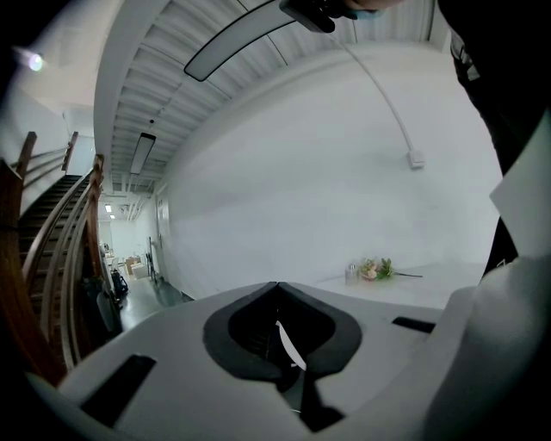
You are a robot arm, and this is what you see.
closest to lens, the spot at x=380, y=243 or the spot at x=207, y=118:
The spot at x=380, y=243.
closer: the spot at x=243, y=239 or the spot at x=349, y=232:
The spot at x=349, y=232.
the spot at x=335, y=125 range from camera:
66 cm.
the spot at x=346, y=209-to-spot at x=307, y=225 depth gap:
12 cm.
